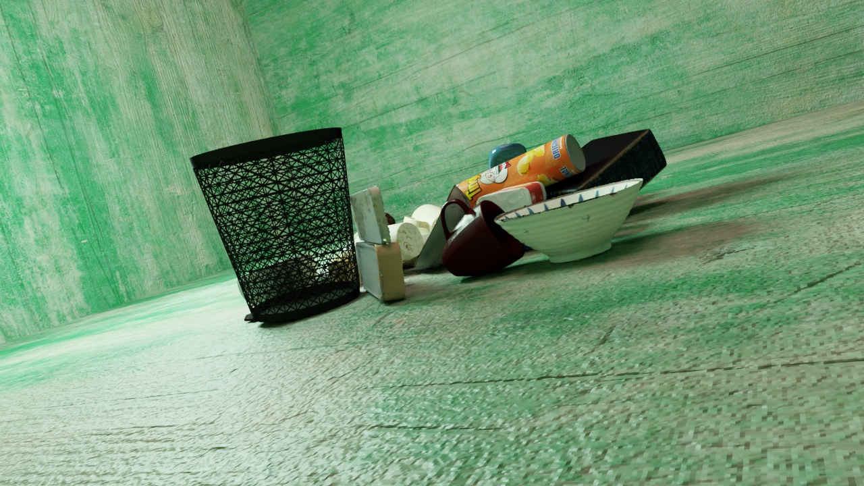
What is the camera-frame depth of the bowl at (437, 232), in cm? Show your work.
Edges: (454, 185), (416, 269)
Physical span parallel to the image plane ≈ 14.5 cm
Apparent span = sqrt((454 - 416)^2 + (269 - 185)^2) = 92 px
Focal length ≈ 620 px
Depth = focal length * physical span / apparent span = 620 * 14.5 / 92 = 97.7 cm
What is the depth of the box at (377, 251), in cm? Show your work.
Edges: (367, 188), (386, 302)
Physical span parallel to the image plane ≈ 16.2 cm
Apparent span = sqrt((386 - 367)^2 + (302 - 188)^2) = 116 px
Depth = focal length * physical span / apparent span = 620 * 16.2 / 116 = 86.6 cm
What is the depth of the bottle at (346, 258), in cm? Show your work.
Edges: (332, 277), (395, 219)
Physical span parallel to the image plane ≈ 15.1 cm
Apparent span = sqrt((395 - 332)^2 + (277 - 219)^2) = 86 px
Depth = focal length * physical span / apparent span = 620 * 15.1 / 86 = 108.9 cm
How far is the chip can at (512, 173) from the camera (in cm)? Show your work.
Edges: (468, 200), (581, 149)
Physical span parallel to the image plane ≈ 20.1 cm
Apparent span = sqrt((581 - 468)^2 + (200 - 149)^2) = 124 px
Depth = focal length * physical span / apparent span = 620 * 20.1 / 124 = 100.5 cm
